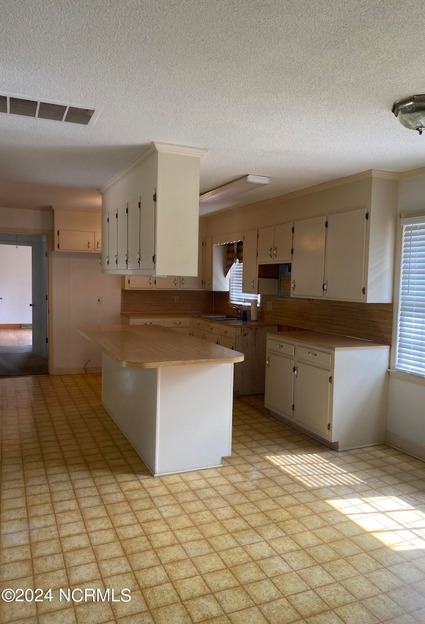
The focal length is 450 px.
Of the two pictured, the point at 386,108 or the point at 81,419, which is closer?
the point at 386,108

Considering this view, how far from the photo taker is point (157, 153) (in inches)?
132

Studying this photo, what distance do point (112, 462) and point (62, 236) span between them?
388 cm

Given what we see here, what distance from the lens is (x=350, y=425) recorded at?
13.4 ft

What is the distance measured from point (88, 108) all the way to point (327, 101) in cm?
135

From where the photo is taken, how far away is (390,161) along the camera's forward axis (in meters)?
3.62

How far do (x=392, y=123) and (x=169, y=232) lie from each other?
1.69 m

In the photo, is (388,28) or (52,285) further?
(52,285)

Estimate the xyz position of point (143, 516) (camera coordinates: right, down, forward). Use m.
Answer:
(-0.44, 1.29, 2.86)

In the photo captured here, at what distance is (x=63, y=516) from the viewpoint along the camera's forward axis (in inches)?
111

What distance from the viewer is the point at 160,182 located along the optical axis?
134 inches

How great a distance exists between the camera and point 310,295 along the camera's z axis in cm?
464

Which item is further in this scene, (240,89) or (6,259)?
(6,259)

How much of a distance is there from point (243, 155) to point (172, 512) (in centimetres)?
267

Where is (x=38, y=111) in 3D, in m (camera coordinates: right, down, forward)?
(-1.03, -1.19, 2.68)

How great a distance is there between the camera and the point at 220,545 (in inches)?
101

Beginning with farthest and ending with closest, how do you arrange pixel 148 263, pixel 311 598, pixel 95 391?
pixel 95 391, pixel 148 263, pixel 311 598

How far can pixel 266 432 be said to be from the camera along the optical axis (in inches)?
175

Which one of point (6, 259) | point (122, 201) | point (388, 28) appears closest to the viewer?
point (388, 28)

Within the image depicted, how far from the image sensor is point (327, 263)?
441cm

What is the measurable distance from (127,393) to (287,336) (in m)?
1.67

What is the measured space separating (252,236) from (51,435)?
3341 millimetres

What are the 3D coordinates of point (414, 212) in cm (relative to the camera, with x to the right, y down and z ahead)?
(173, -85, 386)
